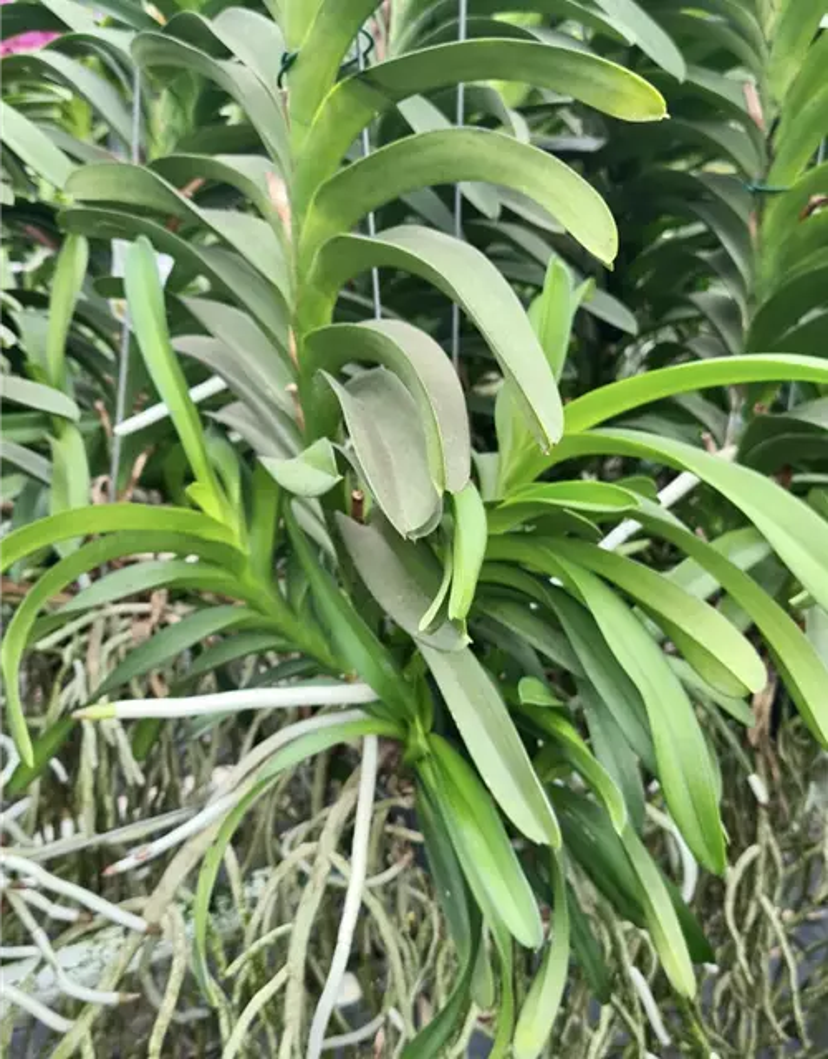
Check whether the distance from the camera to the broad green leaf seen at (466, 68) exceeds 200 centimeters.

No.

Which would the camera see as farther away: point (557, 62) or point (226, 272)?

Point (226, 272).

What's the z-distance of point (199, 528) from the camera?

82.5 centimeters.

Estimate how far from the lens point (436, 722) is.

85.5 centimeters.

